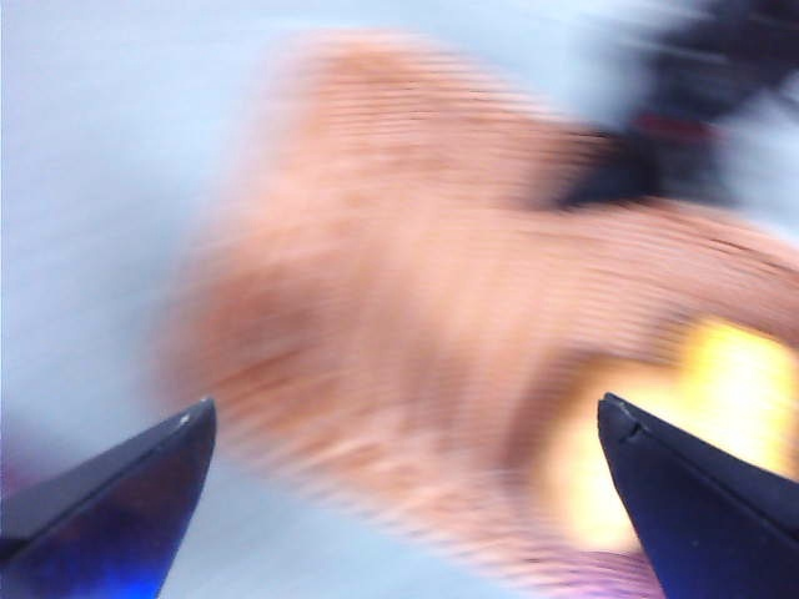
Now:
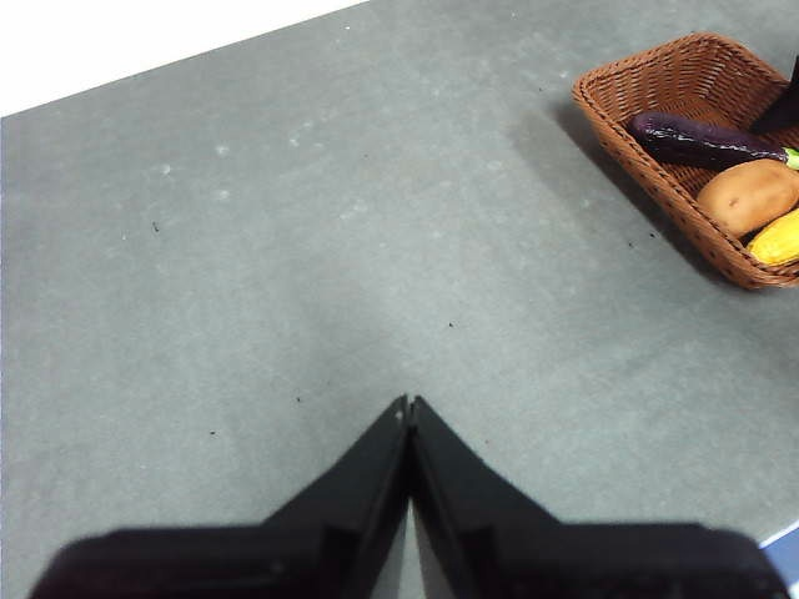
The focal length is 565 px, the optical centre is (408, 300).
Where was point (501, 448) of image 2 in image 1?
out of view
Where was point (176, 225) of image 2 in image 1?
out of view
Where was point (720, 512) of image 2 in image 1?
out of view
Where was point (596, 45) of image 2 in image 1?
out of view
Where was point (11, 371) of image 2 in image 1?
out of view
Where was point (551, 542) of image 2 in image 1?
on the gripper
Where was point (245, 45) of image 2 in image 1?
out of view
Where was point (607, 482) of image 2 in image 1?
out of view
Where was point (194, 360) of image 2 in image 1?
out of view
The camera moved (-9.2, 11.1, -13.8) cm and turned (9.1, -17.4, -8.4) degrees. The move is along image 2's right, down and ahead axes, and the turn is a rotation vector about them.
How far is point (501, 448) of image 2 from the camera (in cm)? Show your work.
Match in image 1: out of view, so can't triangulate
Depth ≈ 43.7 cm
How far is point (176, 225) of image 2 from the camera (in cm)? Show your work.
Match in image 1: out of view, so can't triangulate
Depth ≈ 58.6 cm
